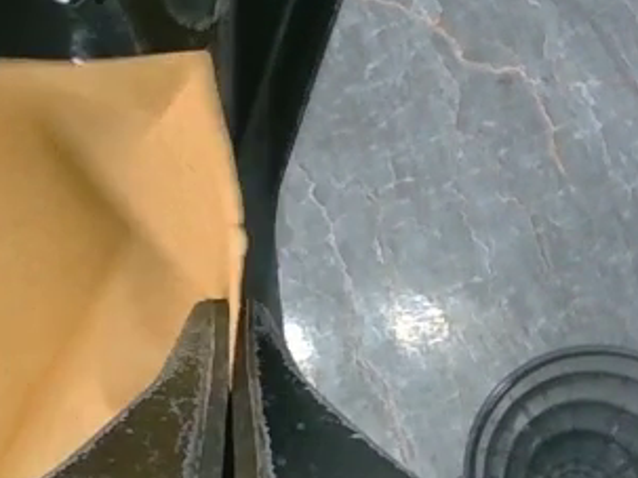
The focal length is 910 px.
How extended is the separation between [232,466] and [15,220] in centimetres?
7.8

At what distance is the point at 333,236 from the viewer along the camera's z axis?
0.580 metres

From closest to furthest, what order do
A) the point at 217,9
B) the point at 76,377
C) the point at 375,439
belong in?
1. the point at 217,9
2. the point at 76,377
3. the point at 375,439

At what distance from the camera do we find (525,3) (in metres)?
0.618

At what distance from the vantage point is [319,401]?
102 mm

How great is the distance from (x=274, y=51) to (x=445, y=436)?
395mm

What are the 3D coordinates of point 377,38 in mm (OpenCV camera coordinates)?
(39, -137, 624)

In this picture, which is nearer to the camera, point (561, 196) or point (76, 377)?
point (76, 377)

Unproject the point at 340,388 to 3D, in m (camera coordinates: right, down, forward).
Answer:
(0.011, 0.089, 0.549)

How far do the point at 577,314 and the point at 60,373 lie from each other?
1.422ft

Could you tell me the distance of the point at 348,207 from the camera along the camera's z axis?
586mm

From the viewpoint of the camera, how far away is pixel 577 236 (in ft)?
1.841

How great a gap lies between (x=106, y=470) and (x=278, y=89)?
11.5 centimetres

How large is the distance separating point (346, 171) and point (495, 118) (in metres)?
0.101

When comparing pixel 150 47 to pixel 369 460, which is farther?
pixel 150 47

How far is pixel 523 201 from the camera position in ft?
1.879

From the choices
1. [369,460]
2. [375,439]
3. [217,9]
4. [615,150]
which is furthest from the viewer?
[615,150]

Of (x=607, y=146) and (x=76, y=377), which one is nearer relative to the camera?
(x=76, y=377)

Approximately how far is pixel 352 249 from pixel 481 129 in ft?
0.375

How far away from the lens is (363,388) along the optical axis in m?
0.547

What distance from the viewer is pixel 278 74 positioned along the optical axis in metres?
0.183

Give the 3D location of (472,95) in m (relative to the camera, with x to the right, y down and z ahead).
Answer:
(0.099, -0.094, 0.600)

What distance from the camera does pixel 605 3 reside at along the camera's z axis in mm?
610
